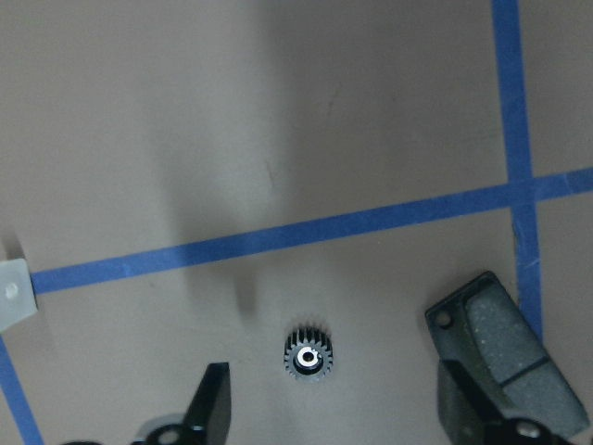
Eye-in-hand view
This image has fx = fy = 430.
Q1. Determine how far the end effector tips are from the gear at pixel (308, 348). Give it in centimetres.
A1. It measures 3.0 centimetres.

